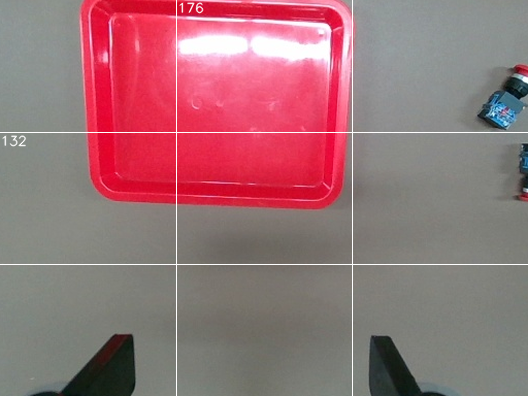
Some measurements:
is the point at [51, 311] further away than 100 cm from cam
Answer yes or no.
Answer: No.
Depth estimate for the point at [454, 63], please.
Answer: 51 cm.
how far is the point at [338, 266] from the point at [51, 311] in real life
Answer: 44 cm.
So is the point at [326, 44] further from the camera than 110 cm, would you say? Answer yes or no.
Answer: No.
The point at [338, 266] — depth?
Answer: 58 cm.
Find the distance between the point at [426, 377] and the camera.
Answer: 62 cm.
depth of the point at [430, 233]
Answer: 56 cm.
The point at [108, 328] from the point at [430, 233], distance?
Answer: 50 cm.
